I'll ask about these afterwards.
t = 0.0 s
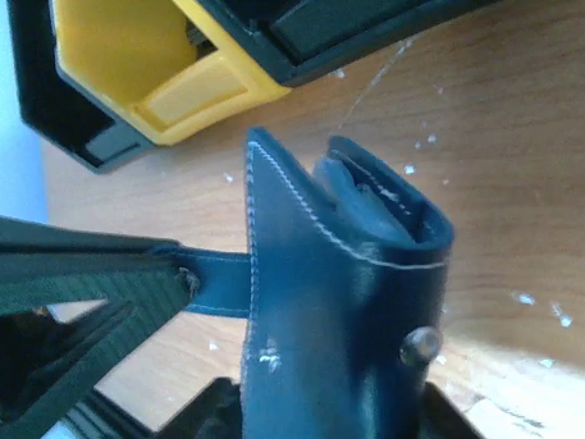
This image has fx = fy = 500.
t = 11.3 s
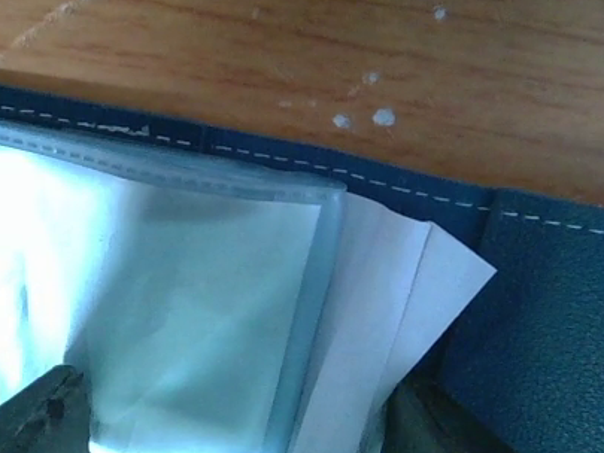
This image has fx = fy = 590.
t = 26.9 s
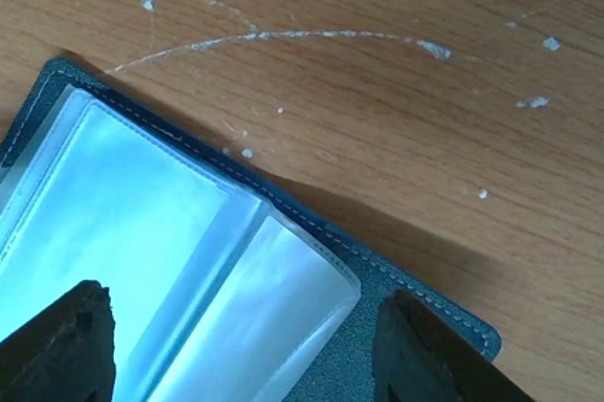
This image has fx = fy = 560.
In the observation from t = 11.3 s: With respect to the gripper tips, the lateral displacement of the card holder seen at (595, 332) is 0.05 m right.
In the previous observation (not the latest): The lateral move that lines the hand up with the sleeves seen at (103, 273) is 0.02 m left.
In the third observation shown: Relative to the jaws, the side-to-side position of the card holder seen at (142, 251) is 0.03 m left.
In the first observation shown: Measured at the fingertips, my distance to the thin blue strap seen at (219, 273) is 0.06 m.
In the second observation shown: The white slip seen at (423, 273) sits 0.04 m from the gripper's fingertips.
